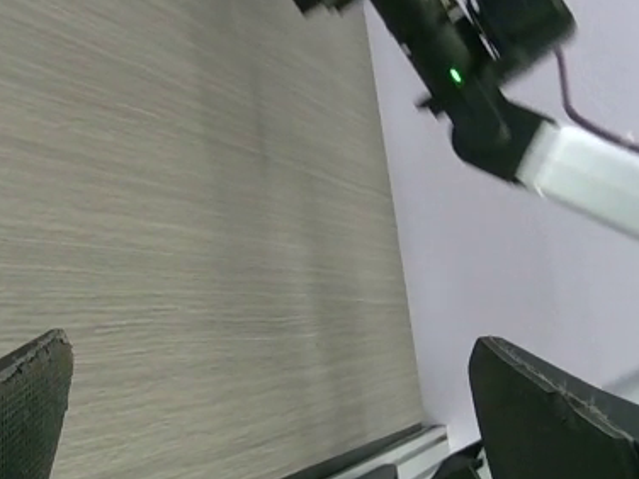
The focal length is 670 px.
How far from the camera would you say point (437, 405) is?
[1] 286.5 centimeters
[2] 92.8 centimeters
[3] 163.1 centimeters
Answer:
2
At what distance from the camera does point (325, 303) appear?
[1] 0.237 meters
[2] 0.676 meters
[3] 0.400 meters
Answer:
2
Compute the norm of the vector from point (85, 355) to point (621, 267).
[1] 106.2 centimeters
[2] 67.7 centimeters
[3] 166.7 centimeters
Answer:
2
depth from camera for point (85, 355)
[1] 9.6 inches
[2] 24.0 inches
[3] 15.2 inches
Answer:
3
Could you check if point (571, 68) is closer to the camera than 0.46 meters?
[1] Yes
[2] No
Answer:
2
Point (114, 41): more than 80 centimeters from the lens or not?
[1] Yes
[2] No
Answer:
2
